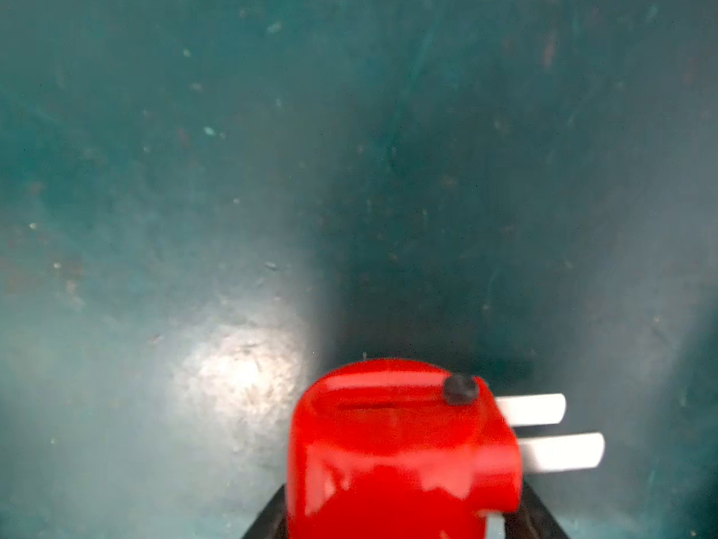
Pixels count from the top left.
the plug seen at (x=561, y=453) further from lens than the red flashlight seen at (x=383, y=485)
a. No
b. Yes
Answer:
b. Yes
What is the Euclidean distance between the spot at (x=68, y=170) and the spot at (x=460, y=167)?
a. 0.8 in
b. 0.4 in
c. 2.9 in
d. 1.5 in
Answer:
c. 2.9 in
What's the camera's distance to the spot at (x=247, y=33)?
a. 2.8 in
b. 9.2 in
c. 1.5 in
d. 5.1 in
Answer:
a. 2.8 in
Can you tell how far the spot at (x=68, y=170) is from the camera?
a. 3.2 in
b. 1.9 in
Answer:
a. 3.2 in
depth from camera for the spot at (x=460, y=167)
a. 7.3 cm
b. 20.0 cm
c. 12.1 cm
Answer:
a. 7.3 cm
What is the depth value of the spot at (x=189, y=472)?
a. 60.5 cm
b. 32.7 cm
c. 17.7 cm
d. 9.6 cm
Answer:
d. 9.6 cm
